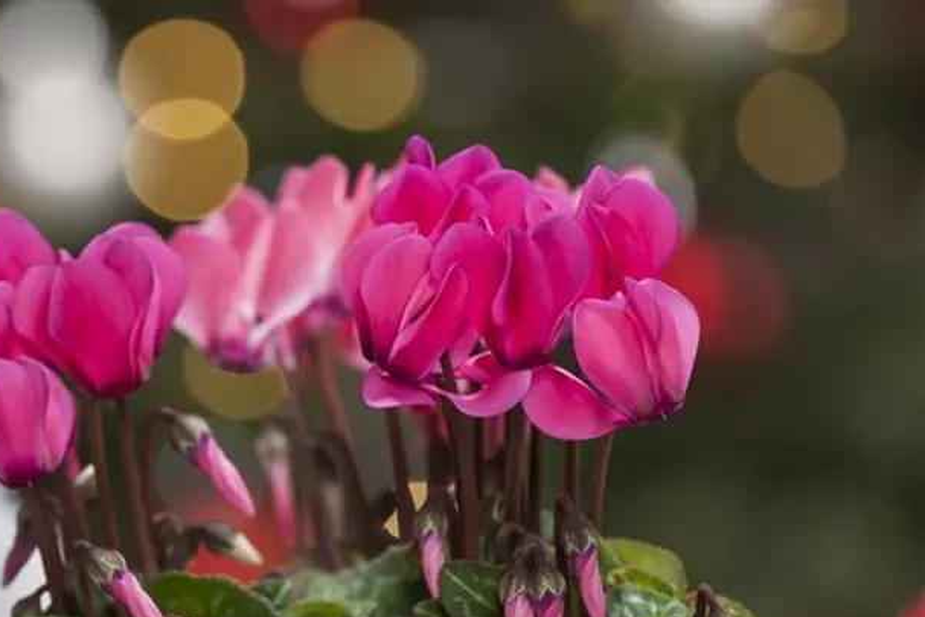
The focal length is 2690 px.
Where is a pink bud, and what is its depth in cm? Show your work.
Location: (22, 422)
Edge pixels: (19, 486), (23, 358)
Size in the image = sqrt((23 - 19)^2 + (486 - 358)^2) = 128 px
True size ≈ 3.0 cm
Distance from the camera = focal length * true size / size in the image = 2690 * 3.0 / 128 = 63.0 cm
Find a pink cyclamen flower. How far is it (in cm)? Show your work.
Location: (268, 262)
Edge pixels: (198, 348), (345, 166)
Size in the image = sqrt((345 - 198)^2 + (348 - 166)^2) = 234 px
True size ≈ 6.2 cm
Distance from the camera = focal length * true size / size in the image = 2690 * 6.2 / 234 = 71.3 cm
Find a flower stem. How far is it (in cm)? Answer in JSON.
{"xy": [81, 578], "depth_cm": 65.0}
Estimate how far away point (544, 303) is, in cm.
60.6
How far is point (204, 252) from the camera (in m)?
0.71
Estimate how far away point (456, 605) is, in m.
0.64
